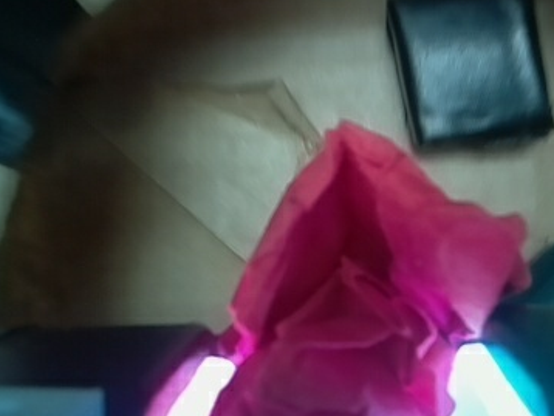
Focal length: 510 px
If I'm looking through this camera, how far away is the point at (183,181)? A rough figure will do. 18 centimeters
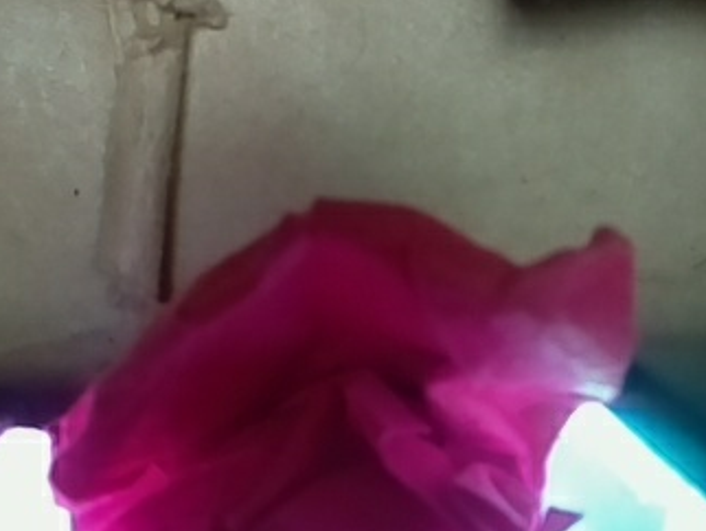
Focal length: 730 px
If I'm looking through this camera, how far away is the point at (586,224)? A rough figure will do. 7 centimeters
